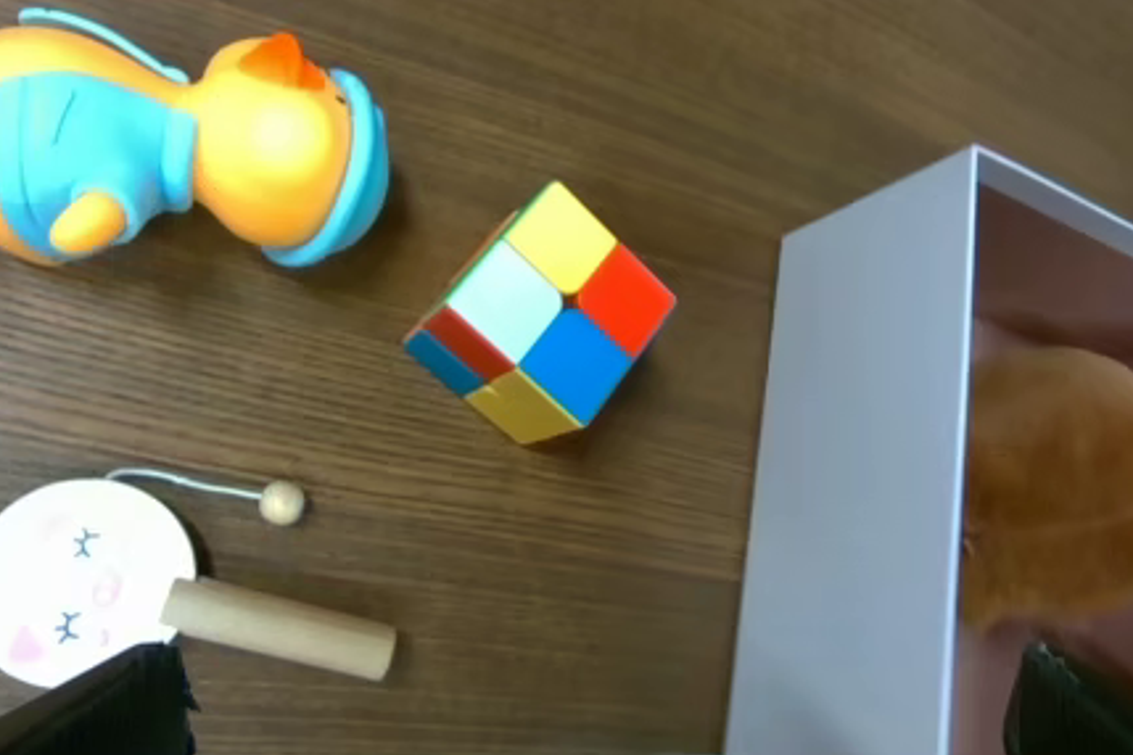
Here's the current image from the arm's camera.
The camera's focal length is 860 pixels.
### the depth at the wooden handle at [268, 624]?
That's 219 millimeters.

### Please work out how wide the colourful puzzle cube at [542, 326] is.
Around 51 millimeters, I'd say.

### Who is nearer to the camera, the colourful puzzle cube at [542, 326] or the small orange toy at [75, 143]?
Looks like the small orange toy.

